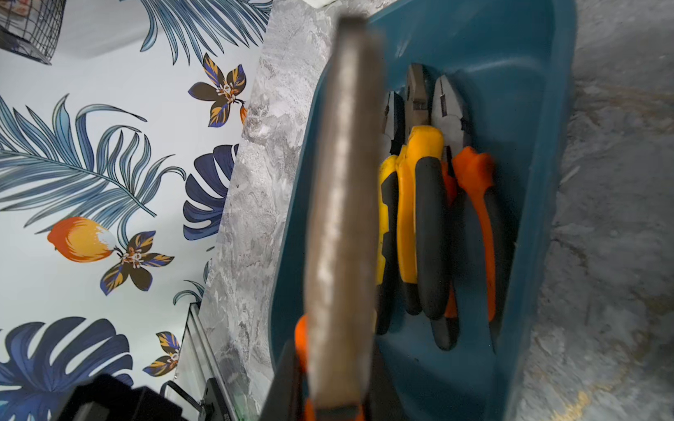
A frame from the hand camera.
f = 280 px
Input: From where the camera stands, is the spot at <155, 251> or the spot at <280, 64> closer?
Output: The spot at <280, 64>.
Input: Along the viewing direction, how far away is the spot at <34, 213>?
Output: 42.1 cm.
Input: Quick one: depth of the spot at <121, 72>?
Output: 45.9 cm.
